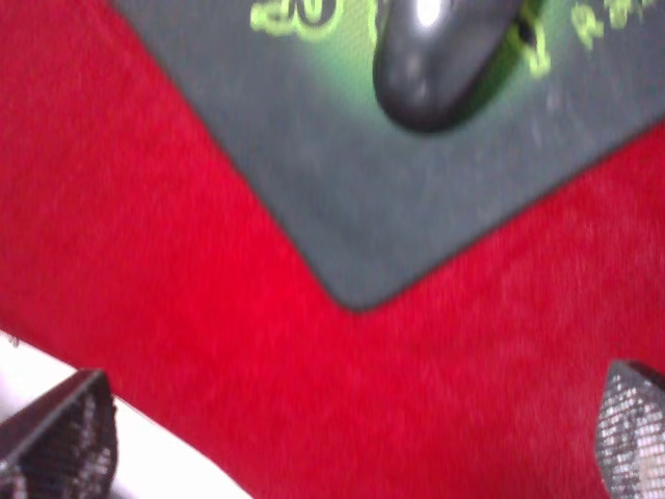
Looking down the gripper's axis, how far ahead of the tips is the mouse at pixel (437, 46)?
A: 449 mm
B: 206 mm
B
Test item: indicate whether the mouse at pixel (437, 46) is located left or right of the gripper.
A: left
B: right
B
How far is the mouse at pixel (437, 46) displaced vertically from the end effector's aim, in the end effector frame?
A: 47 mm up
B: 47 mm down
A
